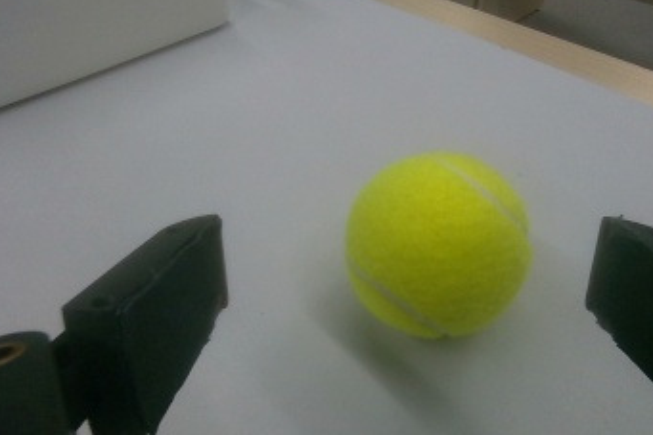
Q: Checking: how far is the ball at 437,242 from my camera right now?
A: Approximately 5.0 in.
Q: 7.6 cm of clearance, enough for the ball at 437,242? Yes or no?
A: yes
